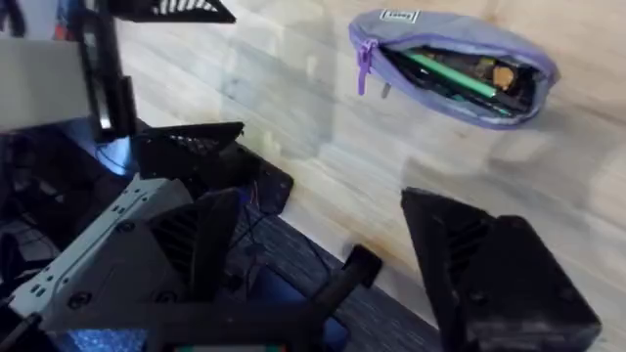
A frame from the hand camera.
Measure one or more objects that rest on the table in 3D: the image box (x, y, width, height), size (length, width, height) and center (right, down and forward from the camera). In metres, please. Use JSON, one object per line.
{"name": "gray pencil case", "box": [349, 10, 210, 119], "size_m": [0.196, 0.091, 0.099], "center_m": [0.137, -0.116, 0.368]}

